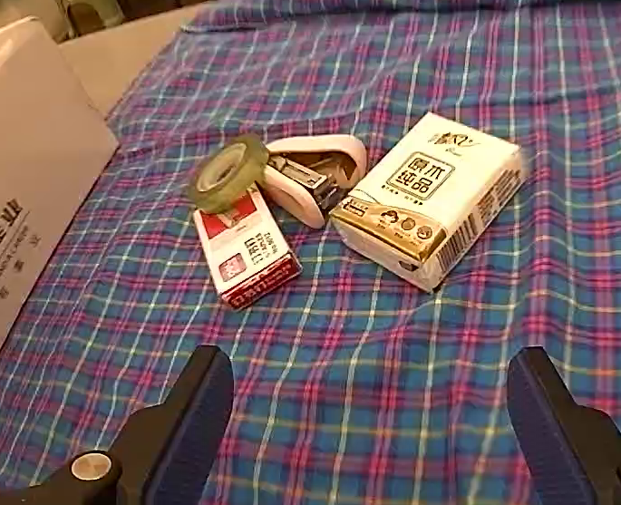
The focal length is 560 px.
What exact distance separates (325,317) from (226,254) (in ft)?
0.191

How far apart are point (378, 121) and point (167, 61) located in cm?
25.7

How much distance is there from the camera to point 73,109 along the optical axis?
1.167 ft

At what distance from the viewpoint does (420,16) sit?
369mm

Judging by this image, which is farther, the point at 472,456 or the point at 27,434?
the point at 27,434

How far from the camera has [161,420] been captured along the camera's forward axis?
0.301ft

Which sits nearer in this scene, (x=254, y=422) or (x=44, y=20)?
(x=254, y=422)

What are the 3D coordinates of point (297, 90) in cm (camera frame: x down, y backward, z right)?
(-10.5, -35.3, -0.9)

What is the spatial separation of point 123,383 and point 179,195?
0.401ft

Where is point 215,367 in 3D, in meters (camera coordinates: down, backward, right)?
(0.023, -0.110, -0.019)

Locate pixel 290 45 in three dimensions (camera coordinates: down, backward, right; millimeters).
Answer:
(-157, -408, -17)

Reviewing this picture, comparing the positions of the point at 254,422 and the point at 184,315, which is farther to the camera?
the point at 184,315

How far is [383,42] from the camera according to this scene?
360mm

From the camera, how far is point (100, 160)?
38.3 cm

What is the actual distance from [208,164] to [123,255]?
7.2 cm

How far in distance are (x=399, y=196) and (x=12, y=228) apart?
23.7 centimetres

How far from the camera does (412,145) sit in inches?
9.86

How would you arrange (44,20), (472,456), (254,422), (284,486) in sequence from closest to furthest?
(472,456)
(284,486)
(254,422)
(44,20)

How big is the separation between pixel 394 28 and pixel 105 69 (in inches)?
12.61

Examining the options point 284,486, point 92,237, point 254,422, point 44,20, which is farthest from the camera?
point 44,20

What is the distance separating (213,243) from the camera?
27.0 centimetres

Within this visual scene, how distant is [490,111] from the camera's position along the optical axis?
0.922 ft

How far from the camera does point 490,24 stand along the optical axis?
331 mm
